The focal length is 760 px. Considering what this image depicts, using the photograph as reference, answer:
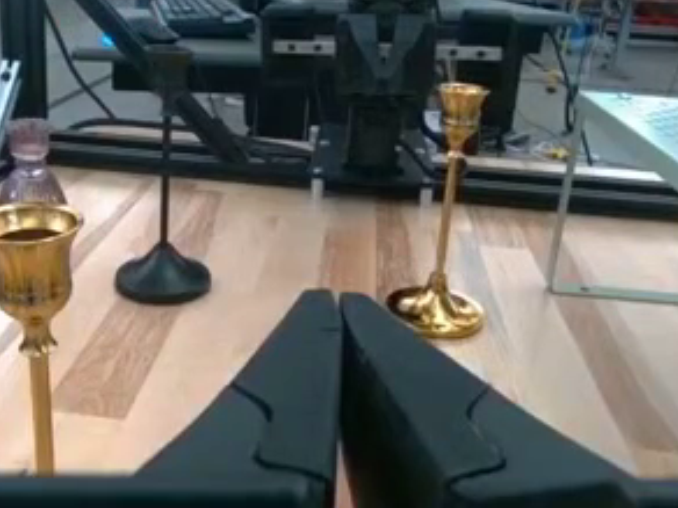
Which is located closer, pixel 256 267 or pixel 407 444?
pixel 407 444

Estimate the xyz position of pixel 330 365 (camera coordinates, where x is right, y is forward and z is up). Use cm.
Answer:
(-0.1, 8.1, -1.2)

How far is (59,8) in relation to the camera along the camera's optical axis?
79.2cm

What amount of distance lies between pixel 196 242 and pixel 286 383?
55.3cm

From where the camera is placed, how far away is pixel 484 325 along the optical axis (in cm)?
53.0

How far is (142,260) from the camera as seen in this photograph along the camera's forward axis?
543 mm

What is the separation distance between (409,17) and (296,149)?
11.83 inches

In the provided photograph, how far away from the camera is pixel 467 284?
591 millimetres

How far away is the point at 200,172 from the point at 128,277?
25.5 cm

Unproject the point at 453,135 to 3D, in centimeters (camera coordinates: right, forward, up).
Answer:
(6.9, 46.5, 7.3)

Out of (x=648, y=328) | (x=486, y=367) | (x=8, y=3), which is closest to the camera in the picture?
(x=486, y=367)

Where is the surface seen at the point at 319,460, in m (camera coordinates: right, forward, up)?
(-0.002, 0.062, -0.017)

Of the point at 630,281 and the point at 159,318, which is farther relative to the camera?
the point at 630,281

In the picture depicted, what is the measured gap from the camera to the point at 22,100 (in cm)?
72.4

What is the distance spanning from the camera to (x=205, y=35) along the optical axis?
1.207 metres

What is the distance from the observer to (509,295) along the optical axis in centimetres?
58.1

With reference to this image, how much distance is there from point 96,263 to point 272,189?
0.794 feet

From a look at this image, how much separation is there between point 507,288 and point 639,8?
3964mm

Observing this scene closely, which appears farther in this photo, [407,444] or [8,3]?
[8,3]

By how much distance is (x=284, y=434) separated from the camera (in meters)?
0.066

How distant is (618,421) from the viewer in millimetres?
445

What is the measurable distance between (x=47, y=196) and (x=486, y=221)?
1.295 ft

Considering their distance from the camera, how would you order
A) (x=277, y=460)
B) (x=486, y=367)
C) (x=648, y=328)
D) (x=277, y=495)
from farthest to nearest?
(x=648, y=328), (x=486, y=367), (x=277, y=460), (x=277, y=495)
